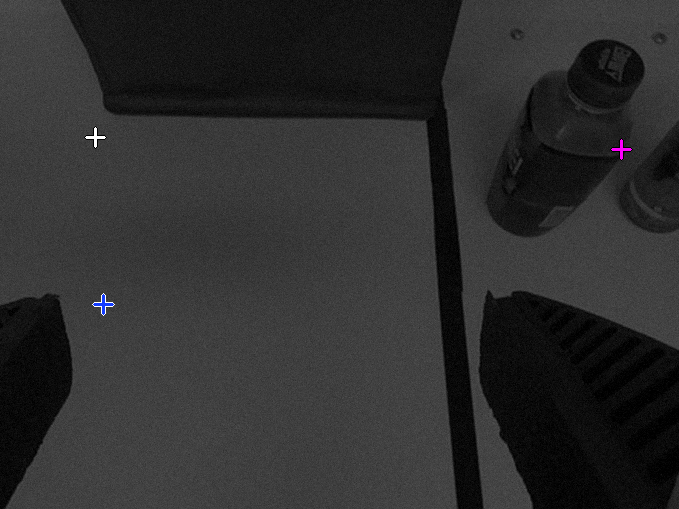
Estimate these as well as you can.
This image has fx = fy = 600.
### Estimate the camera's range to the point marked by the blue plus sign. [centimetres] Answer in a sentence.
The point marked by the blue plus sign lies at roughly 45.6 centimetres from the camera.

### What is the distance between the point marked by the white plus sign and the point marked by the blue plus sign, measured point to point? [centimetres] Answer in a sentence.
The direct distance between the point marked by the white plus sign and the point marked by the blue plus sign works out to 16.2 centimetres.

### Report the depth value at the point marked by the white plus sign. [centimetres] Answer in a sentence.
In this image, the depth of the point marked by the white plus sign is roughly 52.7 centimetres.

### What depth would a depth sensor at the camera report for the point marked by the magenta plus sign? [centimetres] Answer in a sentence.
From the viewpoint of this photo, the point marked by the magenta plus sign is 40.0 centimetres away.

